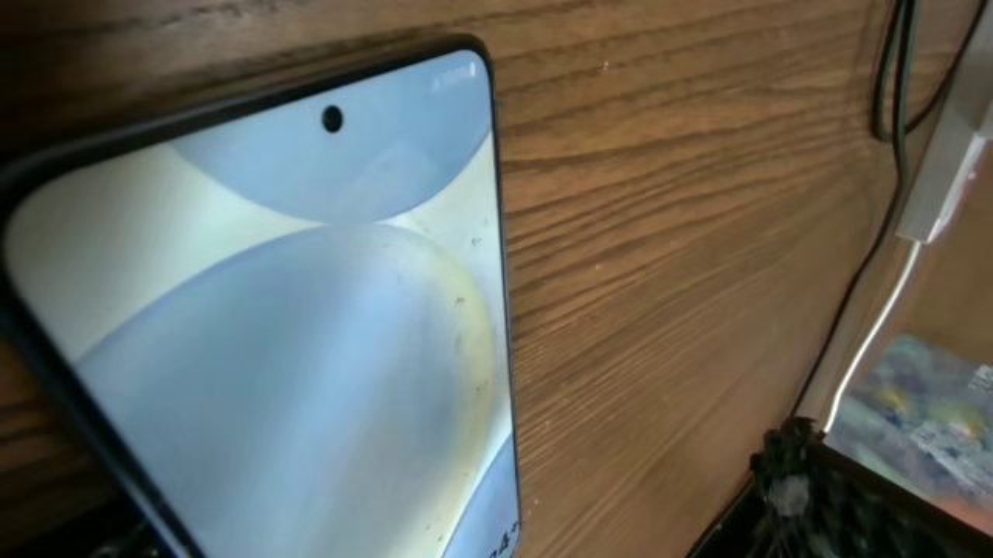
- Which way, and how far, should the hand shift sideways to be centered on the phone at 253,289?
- For the phone at 253,289: 1.4 in to the left.
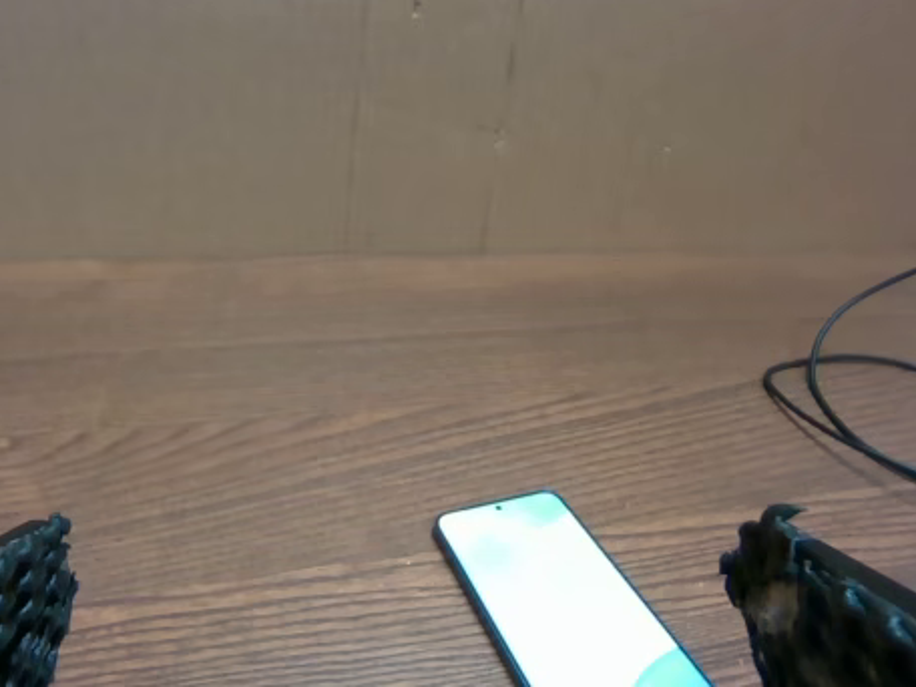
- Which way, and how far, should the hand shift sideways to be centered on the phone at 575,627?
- For the phone at 575,627: 3.4 in to the right.
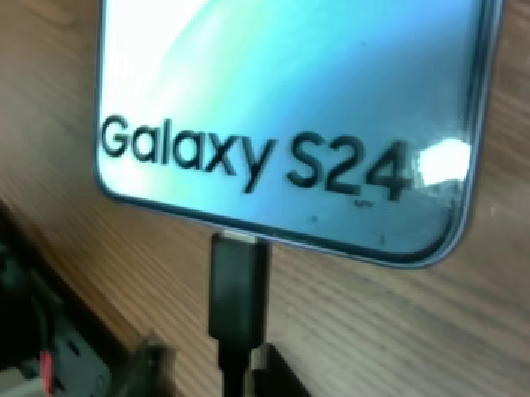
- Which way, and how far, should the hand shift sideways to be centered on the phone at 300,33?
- For the phone at 300,33: 0.5 in to the right.
